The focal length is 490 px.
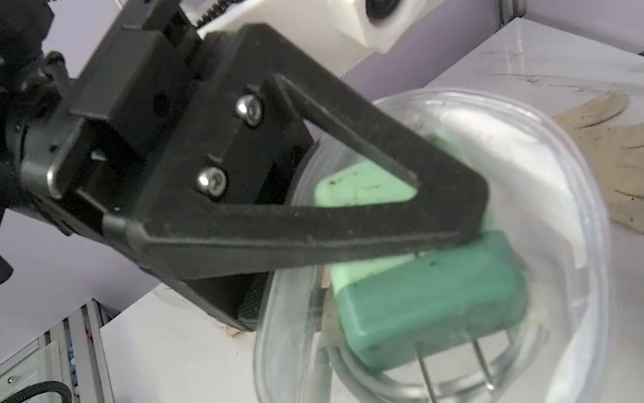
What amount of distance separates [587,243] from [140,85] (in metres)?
0.110

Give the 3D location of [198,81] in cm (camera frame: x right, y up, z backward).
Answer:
(-3.3, 2.9, -13.5)

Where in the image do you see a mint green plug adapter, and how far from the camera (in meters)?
[428,289], 0.106 meters

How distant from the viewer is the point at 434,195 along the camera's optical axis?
0.109 meters

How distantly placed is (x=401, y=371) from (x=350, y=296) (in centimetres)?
2.2

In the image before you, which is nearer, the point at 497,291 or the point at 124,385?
the point at 497,291

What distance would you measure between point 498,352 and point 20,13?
178 mm

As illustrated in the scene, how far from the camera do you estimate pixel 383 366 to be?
4.42 inches

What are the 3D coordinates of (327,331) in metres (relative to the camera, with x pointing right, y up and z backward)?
(0.001, -0.030, -0.116)

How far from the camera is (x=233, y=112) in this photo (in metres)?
0.127

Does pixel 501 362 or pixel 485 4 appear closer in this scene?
pixel 501 362

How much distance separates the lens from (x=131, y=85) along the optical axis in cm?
12.3

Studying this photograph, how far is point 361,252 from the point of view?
109 millimetres

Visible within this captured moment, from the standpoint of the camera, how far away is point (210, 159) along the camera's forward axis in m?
0.122

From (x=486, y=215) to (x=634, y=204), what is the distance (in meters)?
0.424

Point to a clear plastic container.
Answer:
(392, 391)

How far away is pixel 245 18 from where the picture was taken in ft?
0.574

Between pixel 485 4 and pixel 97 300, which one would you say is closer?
pixel 97 300

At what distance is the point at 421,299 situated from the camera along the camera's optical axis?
0.105m
